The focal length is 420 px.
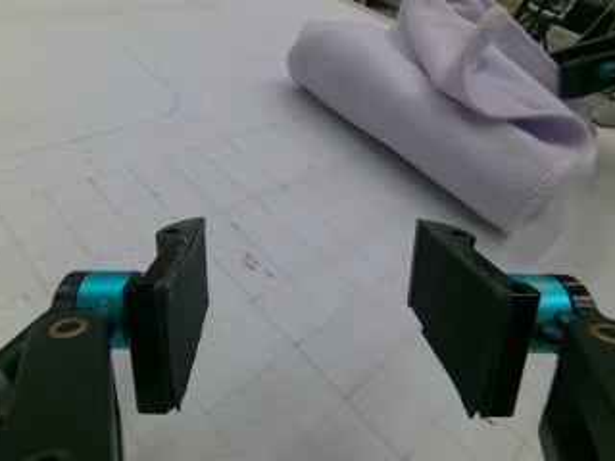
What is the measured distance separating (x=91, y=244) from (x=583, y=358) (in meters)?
0.157

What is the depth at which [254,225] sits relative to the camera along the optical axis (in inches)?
7.48

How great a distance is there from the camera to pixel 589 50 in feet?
0.961

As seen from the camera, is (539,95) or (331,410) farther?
(539,95)

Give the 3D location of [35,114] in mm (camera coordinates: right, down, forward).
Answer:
(-144, -62, 208)

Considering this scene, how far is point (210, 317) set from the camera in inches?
5.87

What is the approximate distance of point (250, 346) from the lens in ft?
0.476

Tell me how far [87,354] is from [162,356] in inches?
0.59

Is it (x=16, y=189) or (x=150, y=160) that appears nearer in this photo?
(x=16, y=189)

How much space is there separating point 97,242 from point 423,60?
0.683 ft

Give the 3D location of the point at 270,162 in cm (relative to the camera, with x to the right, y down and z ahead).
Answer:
(-2.1, -3.8, 23.0)

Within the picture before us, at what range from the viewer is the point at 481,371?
0.254 feet

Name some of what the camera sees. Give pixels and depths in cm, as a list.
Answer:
- cloth [446, 106]: 23.2 cm

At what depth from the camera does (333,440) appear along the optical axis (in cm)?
13.0

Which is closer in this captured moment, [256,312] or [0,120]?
[256,312]

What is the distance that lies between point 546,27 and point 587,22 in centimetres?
23.8

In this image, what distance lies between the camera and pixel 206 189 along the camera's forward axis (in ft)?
0.656

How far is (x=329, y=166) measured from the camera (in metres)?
0.241
